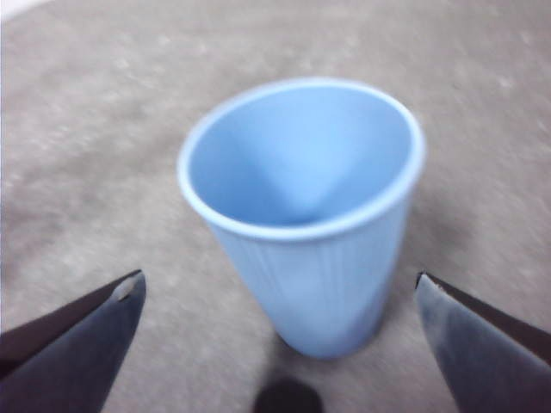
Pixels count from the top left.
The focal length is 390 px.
- How much space is there between your fingertips and the blue cup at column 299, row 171? Use a full sentence.
- The gap between the jaw tips and the blue cup is about 6.3 centimetres.
